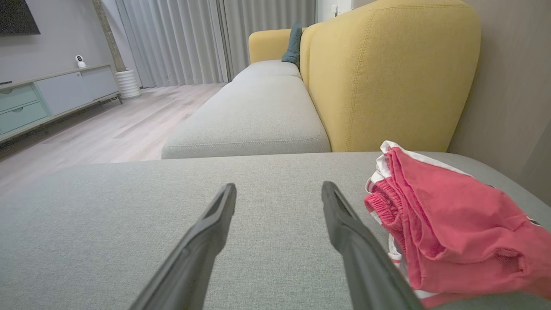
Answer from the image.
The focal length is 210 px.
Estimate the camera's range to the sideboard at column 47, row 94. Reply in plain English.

From the lens, the sideboard at column 47, row 94 is about 183.4 centimeters away.

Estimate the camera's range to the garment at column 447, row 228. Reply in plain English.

From the lens, the garment at column 447, row 228 is about 19.1 centimeters away.

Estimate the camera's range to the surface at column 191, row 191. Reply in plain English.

From the lens, the surface at column 191, row 191 is about 37.1 centimeters away.

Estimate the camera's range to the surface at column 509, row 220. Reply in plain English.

From the lens, the surface at column 509, row 220 is about 20.9 centimeters away.

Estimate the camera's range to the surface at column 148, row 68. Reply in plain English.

From the lens, the surface at column 148, row 68 is about 356.2 centimeters away.

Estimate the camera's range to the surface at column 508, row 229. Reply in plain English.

From the lens, the surface at column 508, row 229 is about 20.2 centimeters away.

